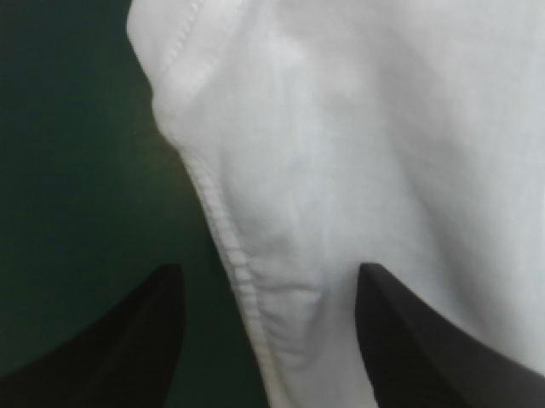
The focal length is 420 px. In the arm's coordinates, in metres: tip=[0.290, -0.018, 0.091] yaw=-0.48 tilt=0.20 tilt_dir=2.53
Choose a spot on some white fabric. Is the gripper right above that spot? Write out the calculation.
White fabric: at (347, 133)
Going straight down, the gripper lands at: (277, 285)
Offset right in the image ≈ 0.019 m
Offset up in the image ≈ 0.045 m
Image right, in the arm's axes = (cos(yaw), sin(yaw)) = (cos(-0.48), sin(-0.48)) = (0.887, -0.462)
Image up, in the arm's axes = (-sin(yaw), cos(yaw)) = (0.462, 0.887)
Move = offset right × image right + offset up × image up = 0.019 × (0.887, -0.462) + 0.045 × (0.462, 0.887) = (0.038, 0.031) m
Target = tip + move = (0.290, -0.018) + (0.038, 0.031) = (0.328, 0.013) m
Length of the move = √(0.038² + 0.031²) = 0.049 m
Lined up (within 0.02 m)? 0.049 ≥ 0.02, so no
